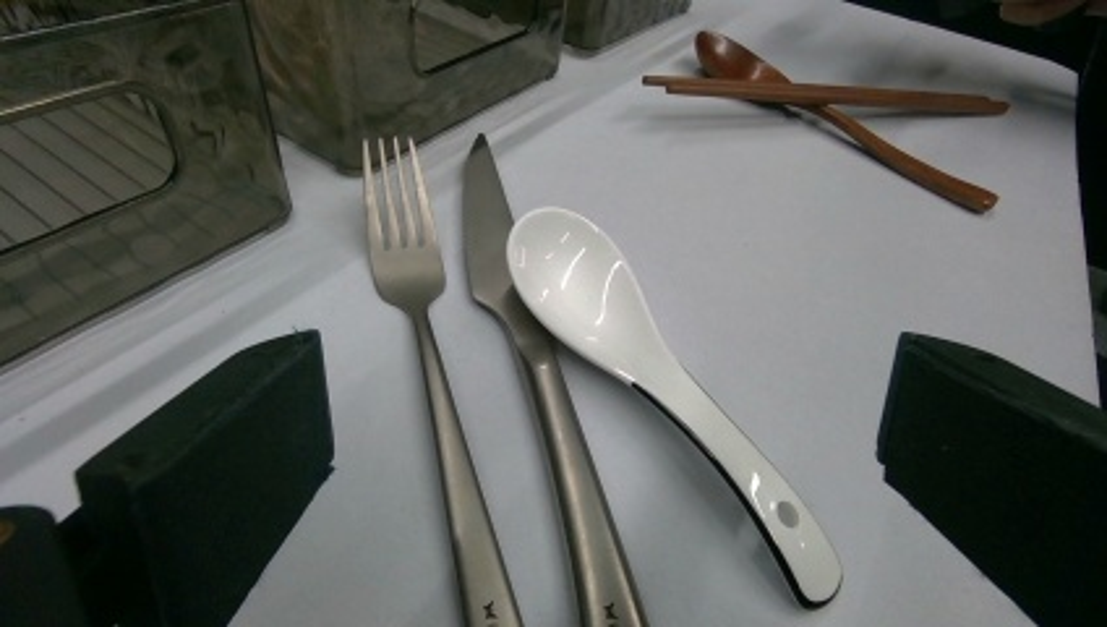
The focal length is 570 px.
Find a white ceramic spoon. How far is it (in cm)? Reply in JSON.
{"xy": [570, 270], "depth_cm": 18.1}
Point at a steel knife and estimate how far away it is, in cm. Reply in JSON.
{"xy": [609, 602], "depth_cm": 12.6}
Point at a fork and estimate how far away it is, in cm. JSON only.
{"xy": [405, 254], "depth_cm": 19.5}
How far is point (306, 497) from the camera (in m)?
0.077
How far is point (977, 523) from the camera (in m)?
0.072
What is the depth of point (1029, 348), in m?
0.212
